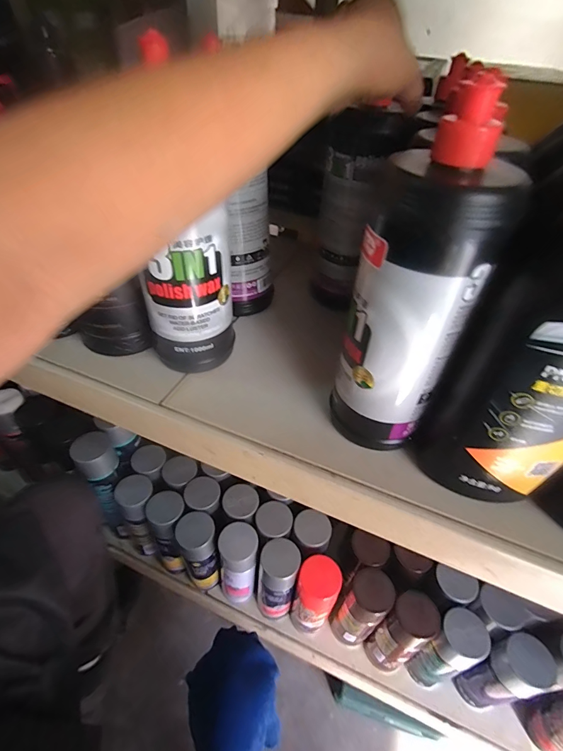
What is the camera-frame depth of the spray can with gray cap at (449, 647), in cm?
57.4
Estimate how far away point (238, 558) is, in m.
0.62
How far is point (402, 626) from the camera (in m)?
0.55
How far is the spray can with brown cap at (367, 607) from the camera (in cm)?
59.7
